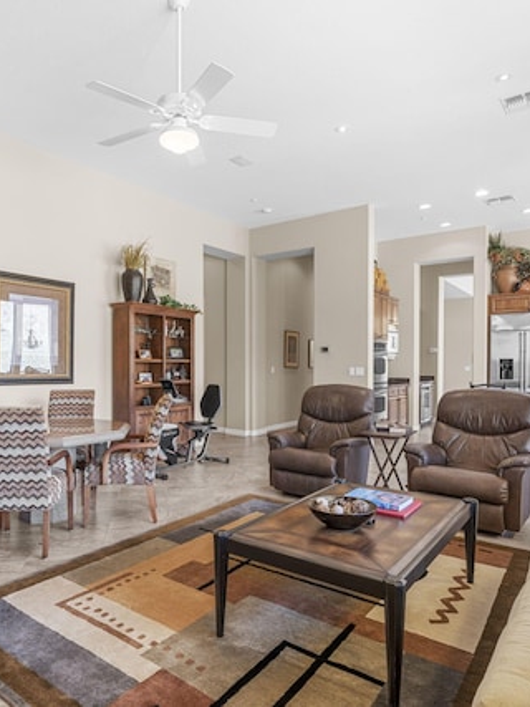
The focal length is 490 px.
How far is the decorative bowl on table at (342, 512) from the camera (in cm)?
238.1
